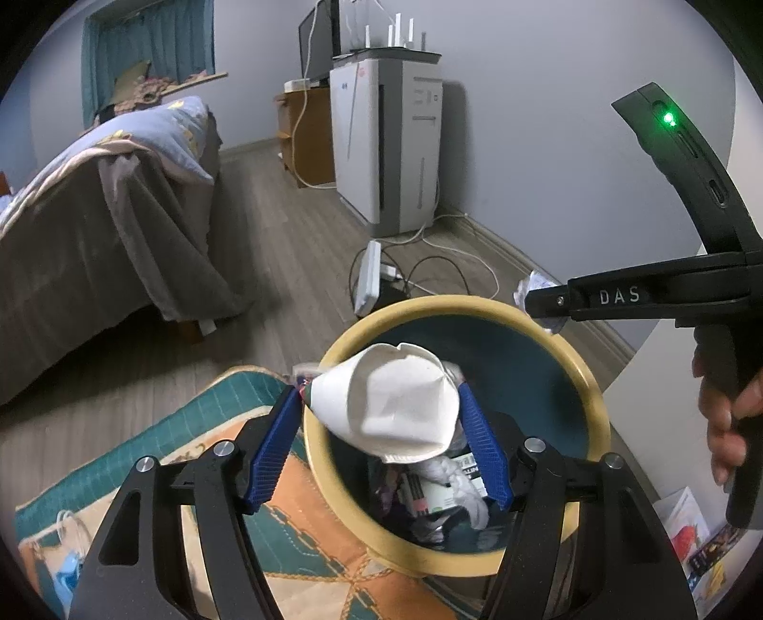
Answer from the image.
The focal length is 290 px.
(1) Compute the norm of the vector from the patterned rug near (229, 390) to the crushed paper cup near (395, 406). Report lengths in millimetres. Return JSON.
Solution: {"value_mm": 207}
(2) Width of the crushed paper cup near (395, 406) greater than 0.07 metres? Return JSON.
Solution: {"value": false}
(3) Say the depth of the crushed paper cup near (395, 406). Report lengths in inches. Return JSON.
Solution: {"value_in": 4}
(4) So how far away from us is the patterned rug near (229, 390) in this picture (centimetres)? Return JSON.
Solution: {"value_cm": 24}
